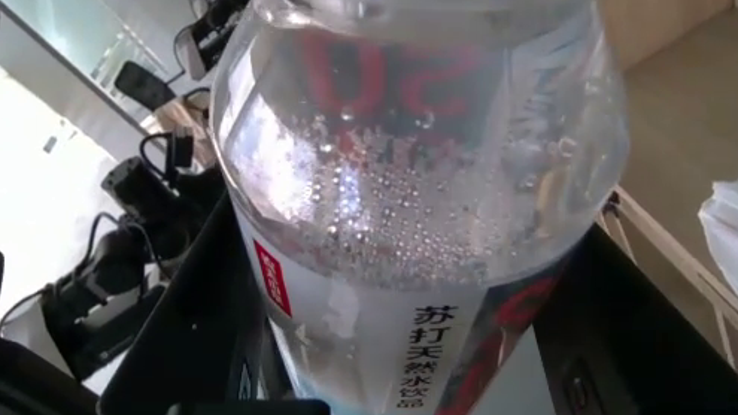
- the spot at (160, 267) range from camera: 54 centimetres
- farther from camera (the spot at (128, 233) vs the spot at (215, 26)): the spot at (215, 26)
- farther object (the spot at (142, 287) | the spot at (659, 50)): the spot at (659, 50)
- the spot at (75, 341) → the spot at (215, 26) length: 102 centimetres
